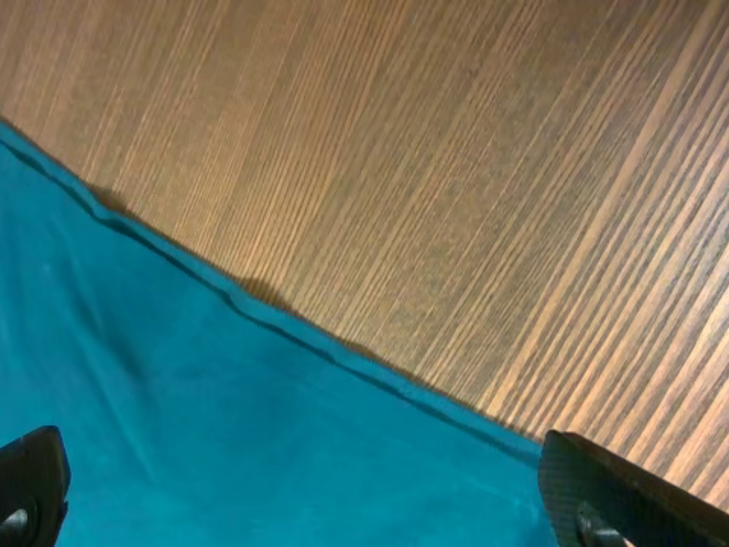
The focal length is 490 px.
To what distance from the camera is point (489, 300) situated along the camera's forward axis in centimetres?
24.0

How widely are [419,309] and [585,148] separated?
0.341 ft

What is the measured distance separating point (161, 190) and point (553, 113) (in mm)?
215

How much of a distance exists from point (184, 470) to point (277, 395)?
7.8 centimetres

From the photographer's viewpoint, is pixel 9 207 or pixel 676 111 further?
pixel 9 207

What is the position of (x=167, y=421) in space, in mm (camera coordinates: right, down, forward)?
(-118, 89, 284)

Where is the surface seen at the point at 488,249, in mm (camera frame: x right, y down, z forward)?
(58, -11, 240)

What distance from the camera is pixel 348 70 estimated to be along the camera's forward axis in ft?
0.838

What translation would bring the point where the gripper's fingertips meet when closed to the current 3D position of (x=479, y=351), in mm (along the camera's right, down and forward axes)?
(64, 3, 147)

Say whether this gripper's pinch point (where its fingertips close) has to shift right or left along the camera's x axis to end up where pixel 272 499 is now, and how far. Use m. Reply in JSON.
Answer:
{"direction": "left", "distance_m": 0.041}

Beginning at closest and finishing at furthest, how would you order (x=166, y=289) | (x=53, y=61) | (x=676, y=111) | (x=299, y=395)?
(x=676, y=111)
(x=299, y=395)
(x=166, y=289)
(x=53, y=61)

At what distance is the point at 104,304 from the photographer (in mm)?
296

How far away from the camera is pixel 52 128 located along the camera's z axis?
1.005 feet

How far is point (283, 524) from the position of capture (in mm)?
267

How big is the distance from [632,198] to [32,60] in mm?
368

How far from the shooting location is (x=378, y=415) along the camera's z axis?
0.829 feet

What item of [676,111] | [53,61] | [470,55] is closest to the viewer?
[676,111]

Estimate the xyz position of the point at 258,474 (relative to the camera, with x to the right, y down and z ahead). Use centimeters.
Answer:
(-5.9, 11.2, 27.0)

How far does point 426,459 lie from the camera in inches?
9.75

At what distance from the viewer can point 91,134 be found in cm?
29.8

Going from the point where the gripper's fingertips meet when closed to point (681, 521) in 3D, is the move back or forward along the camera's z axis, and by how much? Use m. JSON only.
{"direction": "back", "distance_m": 0.028}

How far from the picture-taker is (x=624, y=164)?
22.6 cm

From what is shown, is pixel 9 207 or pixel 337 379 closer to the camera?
pixel 337 379

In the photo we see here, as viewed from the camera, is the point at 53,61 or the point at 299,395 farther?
the point at 53,61

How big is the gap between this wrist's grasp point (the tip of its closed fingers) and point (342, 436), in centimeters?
17.1

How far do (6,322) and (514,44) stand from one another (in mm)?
357

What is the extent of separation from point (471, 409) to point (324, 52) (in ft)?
0.646
